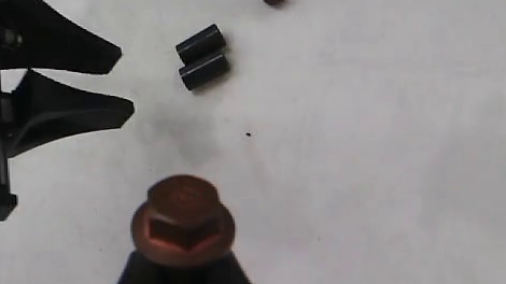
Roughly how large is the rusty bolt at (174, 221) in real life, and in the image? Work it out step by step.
Actual span ≈ 1.8 cm
Edges: (132, 221), (233, 221)
Apparent span = 233 - 132 = 101 px
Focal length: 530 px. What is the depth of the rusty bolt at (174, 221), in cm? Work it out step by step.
Distance from the camera = focal length * actual span / apparent span = 530 * 1.8 / 101 = 9.4 cm
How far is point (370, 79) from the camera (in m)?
0.354
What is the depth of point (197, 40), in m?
0.377
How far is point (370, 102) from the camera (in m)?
0.349
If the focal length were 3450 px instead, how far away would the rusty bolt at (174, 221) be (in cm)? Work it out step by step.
Distance from the camera = focal length * actual span / apparent span = 3450 * 1.8 / 101 = 61.5 cm
